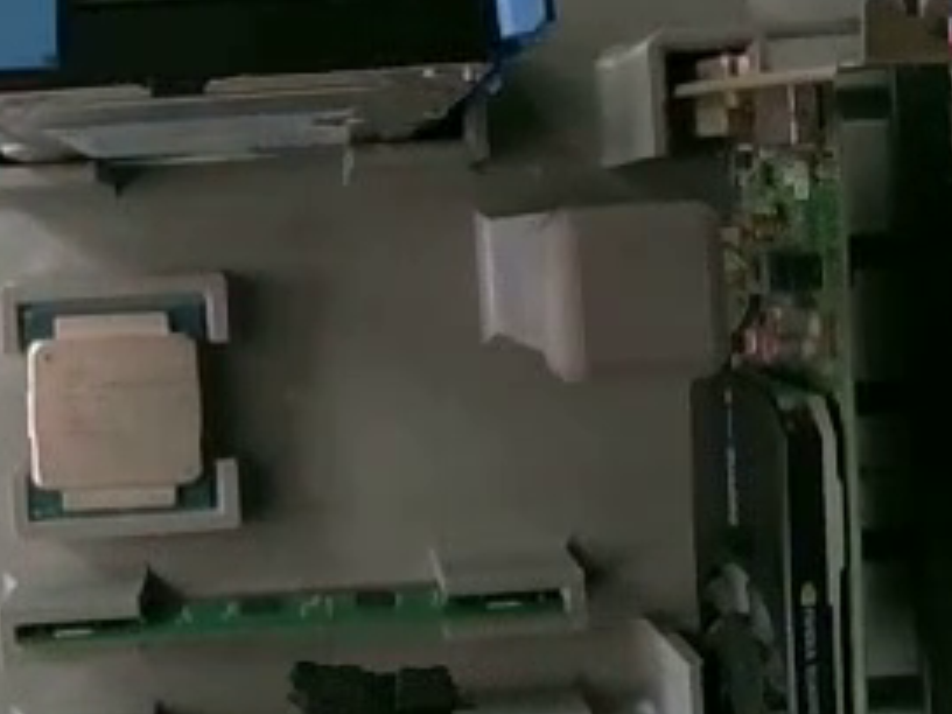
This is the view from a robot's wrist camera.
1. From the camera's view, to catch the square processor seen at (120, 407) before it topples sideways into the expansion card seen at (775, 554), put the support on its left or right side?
right
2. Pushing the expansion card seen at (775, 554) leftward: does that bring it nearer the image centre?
yes
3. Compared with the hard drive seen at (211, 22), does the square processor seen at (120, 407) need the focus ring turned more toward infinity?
yes
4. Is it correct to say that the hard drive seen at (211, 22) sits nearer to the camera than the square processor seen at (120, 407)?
yes
